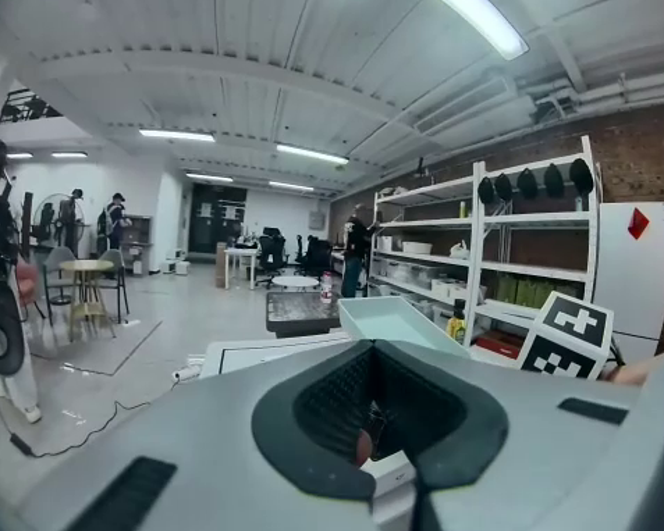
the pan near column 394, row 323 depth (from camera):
0.41 meters
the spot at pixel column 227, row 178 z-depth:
5.19 meters
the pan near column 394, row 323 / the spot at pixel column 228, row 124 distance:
4.22 meters
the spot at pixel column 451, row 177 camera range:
2.57 meters
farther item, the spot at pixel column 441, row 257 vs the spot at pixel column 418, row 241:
the spot at pixel column 418, row 241
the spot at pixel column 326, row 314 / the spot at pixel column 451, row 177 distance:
2.67 meters
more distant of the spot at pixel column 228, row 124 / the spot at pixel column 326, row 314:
the spot at pixel column 228, row 124
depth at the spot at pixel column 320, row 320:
1.32 meters
